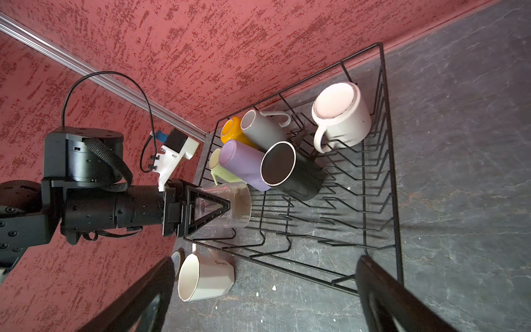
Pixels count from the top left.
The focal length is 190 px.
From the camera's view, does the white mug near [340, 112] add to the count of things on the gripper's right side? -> Yes.
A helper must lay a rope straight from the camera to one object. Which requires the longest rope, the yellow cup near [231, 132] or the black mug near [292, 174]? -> The yellow cup.
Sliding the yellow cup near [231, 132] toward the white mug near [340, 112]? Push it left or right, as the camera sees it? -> Right.
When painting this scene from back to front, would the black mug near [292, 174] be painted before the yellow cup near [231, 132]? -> No.
